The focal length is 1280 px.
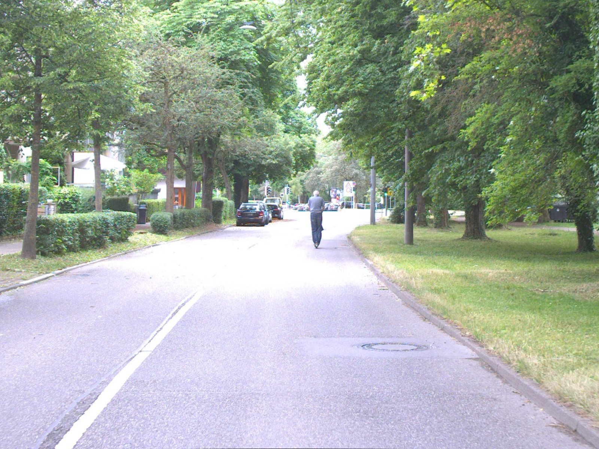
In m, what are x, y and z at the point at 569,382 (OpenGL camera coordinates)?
(2.05, -1.20, -9.79)

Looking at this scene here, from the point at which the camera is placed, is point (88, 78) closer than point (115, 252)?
Yes

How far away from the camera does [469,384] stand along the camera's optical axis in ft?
35.9

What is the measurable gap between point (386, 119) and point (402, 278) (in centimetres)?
1462

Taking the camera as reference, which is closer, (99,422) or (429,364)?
(99,422)

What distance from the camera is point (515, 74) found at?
2203 cm

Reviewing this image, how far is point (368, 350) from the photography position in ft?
43.5

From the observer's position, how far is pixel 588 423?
8595mm

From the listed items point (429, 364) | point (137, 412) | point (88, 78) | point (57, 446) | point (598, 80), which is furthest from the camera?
point (88, 78)

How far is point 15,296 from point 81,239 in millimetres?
10386

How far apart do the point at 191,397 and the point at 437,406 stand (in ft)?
6.35

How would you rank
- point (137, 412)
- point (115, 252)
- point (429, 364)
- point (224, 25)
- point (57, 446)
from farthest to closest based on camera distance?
point (224, 25), point (115, 252), point (429, 364), point (137, 412), point (57, 446)

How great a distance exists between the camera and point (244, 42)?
66.2 meters

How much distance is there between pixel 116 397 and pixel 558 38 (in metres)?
13.7

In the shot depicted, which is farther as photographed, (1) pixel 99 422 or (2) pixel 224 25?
(2) pixel 224 25

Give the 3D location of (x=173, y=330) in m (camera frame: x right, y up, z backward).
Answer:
(-1.50, -1.25, -15.21)

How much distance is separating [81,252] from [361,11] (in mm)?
11025

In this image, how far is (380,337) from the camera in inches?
568

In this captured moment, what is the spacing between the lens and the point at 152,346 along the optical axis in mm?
13508

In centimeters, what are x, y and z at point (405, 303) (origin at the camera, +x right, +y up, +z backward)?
(165, -121, -1994)

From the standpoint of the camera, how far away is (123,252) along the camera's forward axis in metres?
35.3

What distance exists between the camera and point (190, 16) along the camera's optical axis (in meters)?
66.6

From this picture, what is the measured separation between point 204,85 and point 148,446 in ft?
154
